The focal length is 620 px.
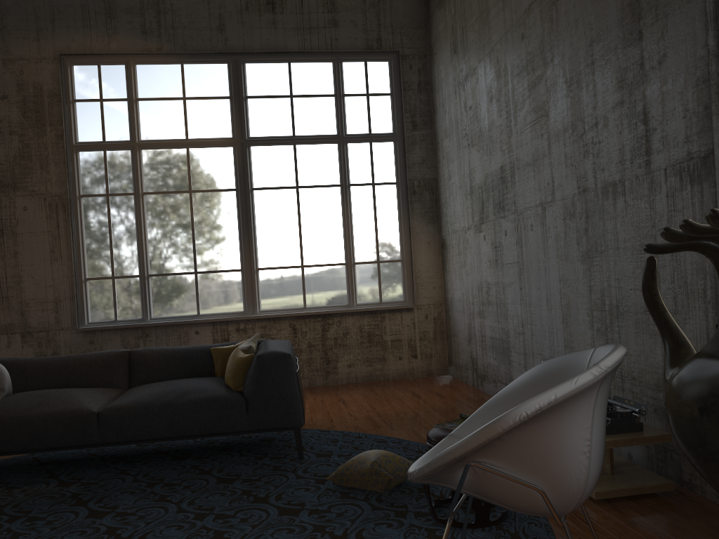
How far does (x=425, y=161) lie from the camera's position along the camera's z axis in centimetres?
829

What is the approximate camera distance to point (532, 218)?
17.8ft

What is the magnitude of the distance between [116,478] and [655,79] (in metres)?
4.43

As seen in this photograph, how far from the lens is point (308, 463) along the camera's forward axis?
457cm

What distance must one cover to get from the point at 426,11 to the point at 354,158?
7.20 feet

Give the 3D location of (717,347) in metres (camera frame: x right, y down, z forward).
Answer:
(1.46, 0.24, 2.53)

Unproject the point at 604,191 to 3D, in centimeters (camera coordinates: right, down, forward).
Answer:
(167, -67, 424)

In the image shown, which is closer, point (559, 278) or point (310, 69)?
point (559, 278)

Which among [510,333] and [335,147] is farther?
[335,147]

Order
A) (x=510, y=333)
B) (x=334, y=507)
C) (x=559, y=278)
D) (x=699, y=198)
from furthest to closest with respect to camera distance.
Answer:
1. (x=510, y=333)
2. (x=559, y=278)
3. (x=334, y=507)
4. (x=699, y=198)

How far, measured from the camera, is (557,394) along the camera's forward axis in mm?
1836

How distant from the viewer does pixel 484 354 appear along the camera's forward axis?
6.89 m

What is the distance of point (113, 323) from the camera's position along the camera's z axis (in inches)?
306

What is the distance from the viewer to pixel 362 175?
824 cm

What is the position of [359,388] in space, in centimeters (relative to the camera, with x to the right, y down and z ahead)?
(0, 123, 773)

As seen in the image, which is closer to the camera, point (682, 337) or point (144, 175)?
point (682, 337)

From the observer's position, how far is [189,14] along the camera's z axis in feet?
25.8

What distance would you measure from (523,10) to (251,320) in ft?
15.6

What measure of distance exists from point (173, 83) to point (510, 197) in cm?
464

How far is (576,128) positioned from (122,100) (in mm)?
5725

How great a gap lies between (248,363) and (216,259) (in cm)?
351

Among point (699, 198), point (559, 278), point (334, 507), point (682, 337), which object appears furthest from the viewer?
point (559, 278)

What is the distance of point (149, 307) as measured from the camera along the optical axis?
784 centimetres
